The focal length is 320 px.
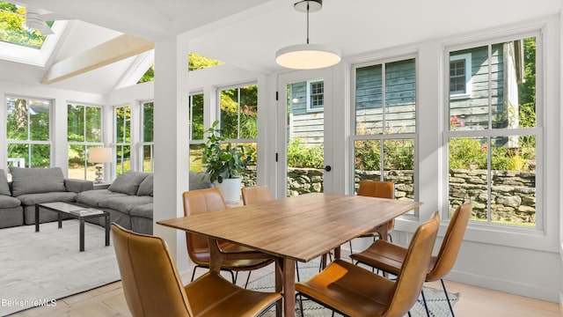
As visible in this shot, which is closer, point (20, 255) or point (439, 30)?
point (439, 30)

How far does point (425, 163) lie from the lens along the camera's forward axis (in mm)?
3264

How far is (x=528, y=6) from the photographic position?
8.12ft

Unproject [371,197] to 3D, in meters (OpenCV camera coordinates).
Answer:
(0.80, 0.35, 2.89)

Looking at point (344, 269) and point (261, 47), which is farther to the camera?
point (261, 47)

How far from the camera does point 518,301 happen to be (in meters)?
2.62

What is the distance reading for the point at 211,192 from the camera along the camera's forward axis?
2.48 m

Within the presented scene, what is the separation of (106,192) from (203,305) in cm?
484

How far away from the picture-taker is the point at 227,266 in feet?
6.53

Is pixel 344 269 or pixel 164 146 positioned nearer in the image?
pixel 344 269

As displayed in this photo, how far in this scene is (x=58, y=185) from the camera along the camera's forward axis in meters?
5.73

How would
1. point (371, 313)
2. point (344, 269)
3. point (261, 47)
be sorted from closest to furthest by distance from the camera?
point (371, 313) → point (344, 269) → point (261, 47)

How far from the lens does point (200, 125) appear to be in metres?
5.38

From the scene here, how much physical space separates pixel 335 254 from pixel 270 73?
278 centimetres

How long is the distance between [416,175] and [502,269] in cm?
109

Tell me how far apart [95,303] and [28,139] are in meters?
5.00

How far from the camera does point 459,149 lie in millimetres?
3146

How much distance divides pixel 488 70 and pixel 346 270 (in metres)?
2.44

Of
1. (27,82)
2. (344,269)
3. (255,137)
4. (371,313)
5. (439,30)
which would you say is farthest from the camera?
(27,82)

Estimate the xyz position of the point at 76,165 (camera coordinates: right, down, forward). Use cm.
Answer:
(-421, 14, 668)

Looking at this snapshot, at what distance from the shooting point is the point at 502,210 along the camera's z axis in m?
2.96

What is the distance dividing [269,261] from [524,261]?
226 cm

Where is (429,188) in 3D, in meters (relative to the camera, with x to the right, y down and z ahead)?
(1.48, 0.30, 3.24)
